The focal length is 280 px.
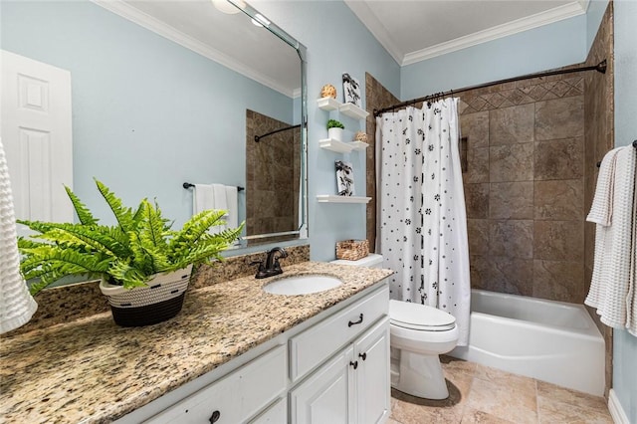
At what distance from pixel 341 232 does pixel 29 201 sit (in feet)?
5.30

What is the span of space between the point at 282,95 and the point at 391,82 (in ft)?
5.49

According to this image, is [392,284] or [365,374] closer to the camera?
[365,374]

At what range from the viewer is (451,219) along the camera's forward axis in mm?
2109

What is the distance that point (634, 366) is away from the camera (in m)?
1.30

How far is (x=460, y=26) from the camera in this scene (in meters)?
2.50

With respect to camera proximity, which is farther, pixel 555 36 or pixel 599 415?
pixel 555 36

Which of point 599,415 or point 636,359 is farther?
point 599,415

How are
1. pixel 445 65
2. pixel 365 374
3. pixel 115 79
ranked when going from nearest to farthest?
pixel 115 79 < pixel 365 374 < pixel 445 65

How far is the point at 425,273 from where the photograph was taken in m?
2.16

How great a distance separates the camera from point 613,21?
61.8 inches

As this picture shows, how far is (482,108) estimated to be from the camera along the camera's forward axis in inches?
105

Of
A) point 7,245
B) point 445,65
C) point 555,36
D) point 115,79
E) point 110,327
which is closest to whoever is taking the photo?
point 7,245

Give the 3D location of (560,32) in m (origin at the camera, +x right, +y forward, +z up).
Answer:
(2.01, 2.34, 1.49)

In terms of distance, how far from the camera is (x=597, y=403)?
165cm

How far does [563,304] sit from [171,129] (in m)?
3.00

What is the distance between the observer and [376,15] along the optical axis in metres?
2.34

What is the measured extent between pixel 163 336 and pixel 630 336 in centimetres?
200

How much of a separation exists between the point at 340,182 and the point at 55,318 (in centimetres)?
156

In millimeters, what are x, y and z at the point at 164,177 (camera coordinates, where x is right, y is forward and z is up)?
(-577, 1062, 129)

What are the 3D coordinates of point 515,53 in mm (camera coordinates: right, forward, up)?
(1753, 2521, 1415)

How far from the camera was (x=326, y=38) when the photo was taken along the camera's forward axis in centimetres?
192

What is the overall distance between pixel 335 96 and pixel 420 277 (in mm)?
1504
